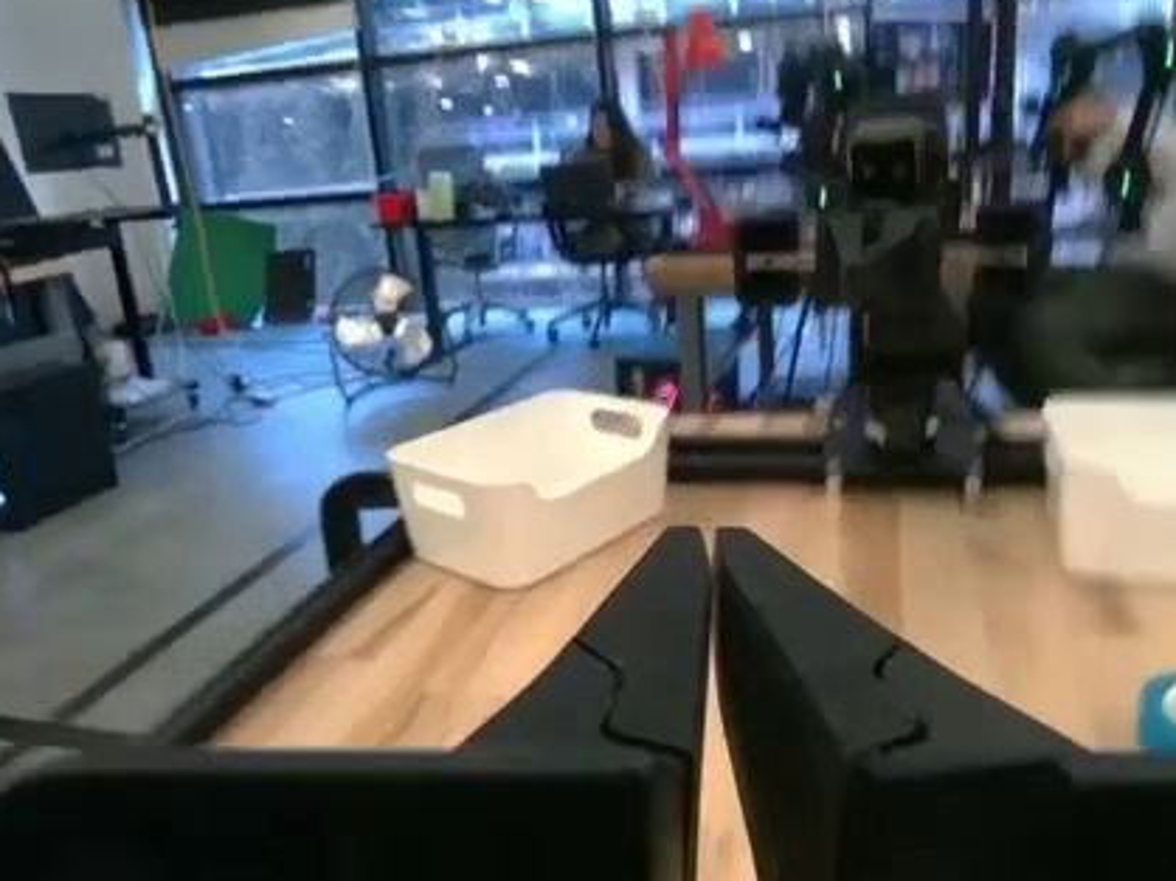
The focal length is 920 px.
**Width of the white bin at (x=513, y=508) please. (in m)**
0.207m

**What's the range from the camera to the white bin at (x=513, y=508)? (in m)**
0.607m

